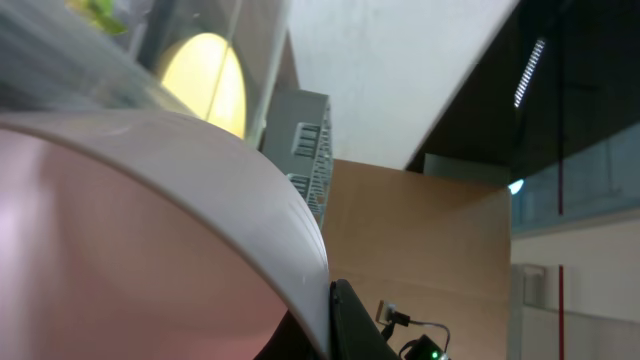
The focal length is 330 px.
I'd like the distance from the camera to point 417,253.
about 115.4 cm
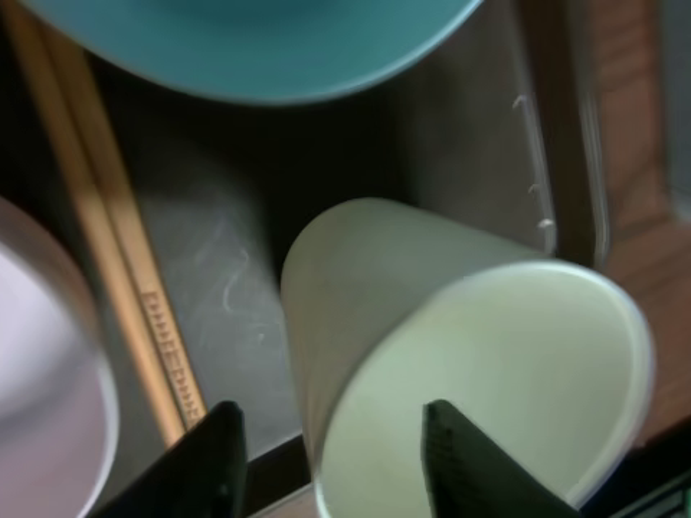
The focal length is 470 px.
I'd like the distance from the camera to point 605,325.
about 10.1 cm
